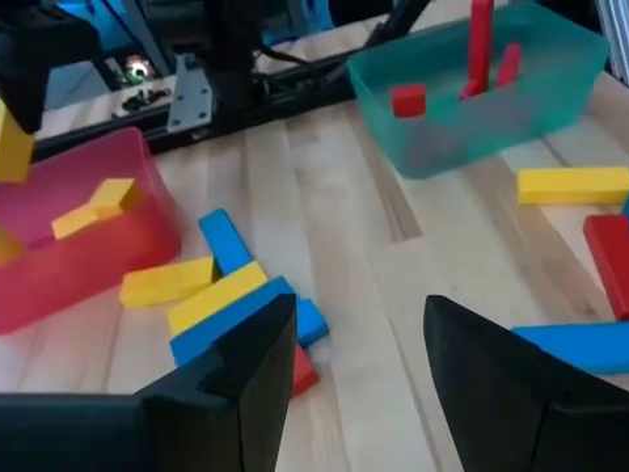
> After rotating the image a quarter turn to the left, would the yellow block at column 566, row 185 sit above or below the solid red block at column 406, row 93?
above
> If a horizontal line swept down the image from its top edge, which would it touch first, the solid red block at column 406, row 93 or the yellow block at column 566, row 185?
the solid red block
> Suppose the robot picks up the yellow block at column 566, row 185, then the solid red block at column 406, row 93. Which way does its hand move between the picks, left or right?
left
